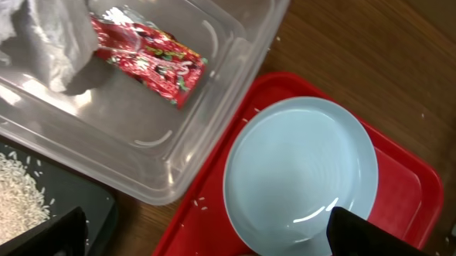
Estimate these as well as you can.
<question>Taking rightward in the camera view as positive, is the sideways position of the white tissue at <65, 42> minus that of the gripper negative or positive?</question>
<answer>negative</answer>
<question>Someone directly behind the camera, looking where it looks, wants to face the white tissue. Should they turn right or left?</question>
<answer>left</answer>
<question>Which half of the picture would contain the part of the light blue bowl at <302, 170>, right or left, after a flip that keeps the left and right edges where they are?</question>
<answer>right</answer>
